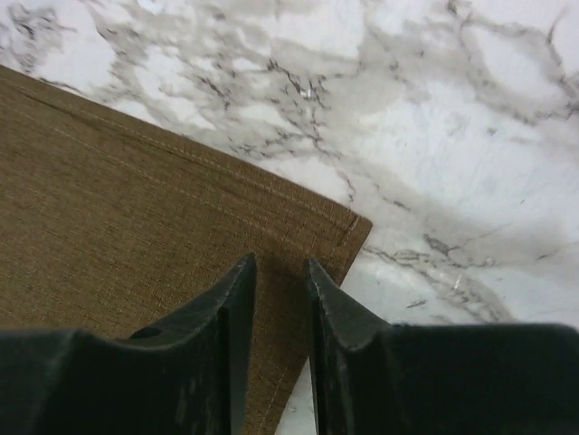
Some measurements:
Relative to where the hand is now, is the brown napkin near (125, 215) left or right?
Answer: left
Looking down the gripper's axis, how far ahead of the tips is the brown napkin (centimeters)? A rough figure will do. Digits only.
Answer: 3
